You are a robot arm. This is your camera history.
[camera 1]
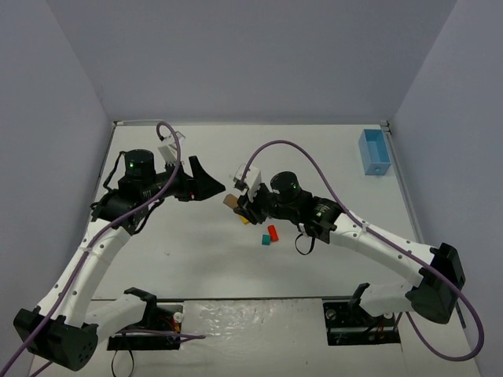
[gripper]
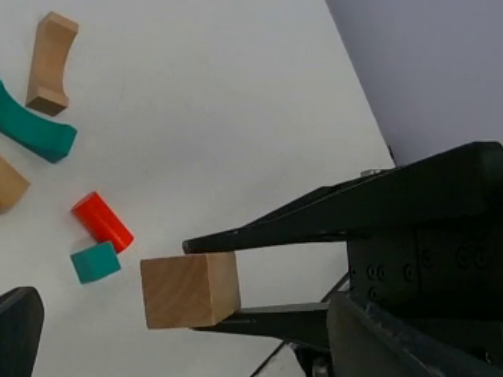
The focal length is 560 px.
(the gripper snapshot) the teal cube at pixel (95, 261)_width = 33mm
